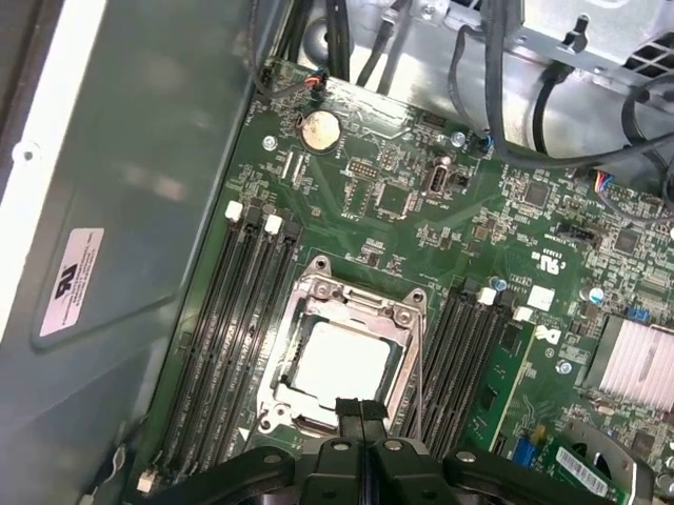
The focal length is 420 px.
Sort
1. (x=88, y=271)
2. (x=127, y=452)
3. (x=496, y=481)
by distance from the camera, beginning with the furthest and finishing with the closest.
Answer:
(x=127, y=452)
(x=88, y=271)
(x=496, y=481)

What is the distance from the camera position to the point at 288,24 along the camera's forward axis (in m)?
0.234

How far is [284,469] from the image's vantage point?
0.104 metres

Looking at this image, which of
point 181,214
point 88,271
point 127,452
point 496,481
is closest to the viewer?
point 496,481

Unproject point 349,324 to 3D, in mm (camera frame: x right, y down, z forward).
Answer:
(7, 36, 224)

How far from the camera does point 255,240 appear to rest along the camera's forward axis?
22.1cm

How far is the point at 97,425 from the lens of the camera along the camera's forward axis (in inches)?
6.92

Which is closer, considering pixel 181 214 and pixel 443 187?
pixel 181 214

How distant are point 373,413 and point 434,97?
182 millimetres

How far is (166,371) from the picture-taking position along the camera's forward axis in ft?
0.747

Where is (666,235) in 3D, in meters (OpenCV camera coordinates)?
(0.188, -0.013, 0.235)

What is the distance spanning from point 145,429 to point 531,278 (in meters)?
0.231

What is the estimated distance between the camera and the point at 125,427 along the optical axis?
217mm

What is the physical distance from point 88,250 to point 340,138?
0.471ft

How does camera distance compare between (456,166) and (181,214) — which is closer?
(181,214)

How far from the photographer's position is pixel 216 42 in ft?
0.517

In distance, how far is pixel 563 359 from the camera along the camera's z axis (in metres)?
0.237

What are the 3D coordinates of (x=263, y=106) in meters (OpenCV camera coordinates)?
(-0.039, -0.081, 0.223)

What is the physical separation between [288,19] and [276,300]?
15.9 centimetres

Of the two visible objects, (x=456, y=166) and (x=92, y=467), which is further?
(x=456, y=166)

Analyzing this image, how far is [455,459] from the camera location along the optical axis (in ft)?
0.352

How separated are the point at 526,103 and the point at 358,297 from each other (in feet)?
0.489
